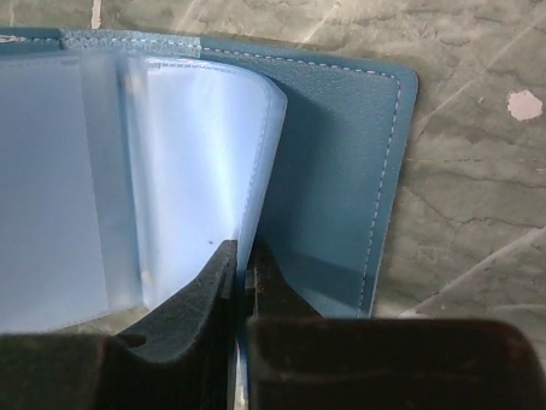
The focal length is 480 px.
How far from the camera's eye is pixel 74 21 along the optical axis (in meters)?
0.142

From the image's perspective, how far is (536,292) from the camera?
0.128 metres

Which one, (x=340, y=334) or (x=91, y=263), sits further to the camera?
(x=91, y=263)

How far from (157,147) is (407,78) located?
7.6cm

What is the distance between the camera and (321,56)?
0.119 m

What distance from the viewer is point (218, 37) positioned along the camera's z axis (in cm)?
12.7

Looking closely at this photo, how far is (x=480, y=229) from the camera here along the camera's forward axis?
125 mm

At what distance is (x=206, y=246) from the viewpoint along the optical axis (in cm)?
15.5

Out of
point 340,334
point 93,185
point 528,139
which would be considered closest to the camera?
point 340,334

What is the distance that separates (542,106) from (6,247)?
0.535 feet

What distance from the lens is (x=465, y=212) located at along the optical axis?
0.125 meters

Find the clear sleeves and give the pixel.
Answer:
(197, 186)

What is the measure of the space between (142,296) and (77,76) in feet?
0.269

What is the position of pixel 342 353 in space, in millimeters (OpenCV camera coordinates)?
(5, 10, 33)

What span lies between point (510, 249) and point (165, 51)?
4.27 inches

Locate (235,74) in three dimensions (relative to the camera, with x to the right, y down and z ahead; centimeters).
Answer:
(-1.0, -3.5, 12.7)

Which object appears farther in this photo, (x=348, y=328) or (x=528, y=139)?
(x=528, y=139)

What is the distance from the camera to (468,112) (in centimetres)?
11.3
